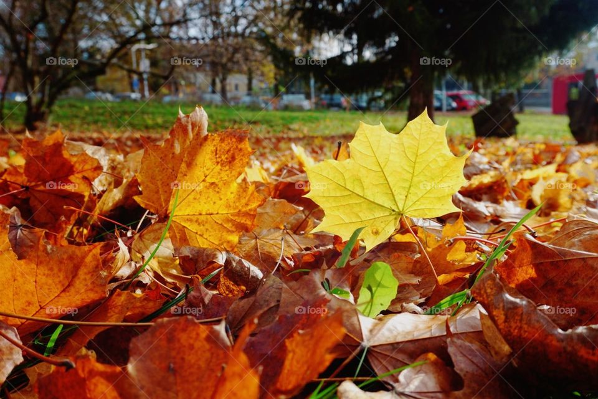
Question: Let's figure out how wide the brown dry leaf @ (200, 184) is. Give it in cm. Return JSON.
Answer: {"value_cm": 11.8}

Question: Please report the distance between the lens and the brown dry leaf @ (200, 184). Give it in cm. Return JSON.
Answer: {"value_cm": 60.2}

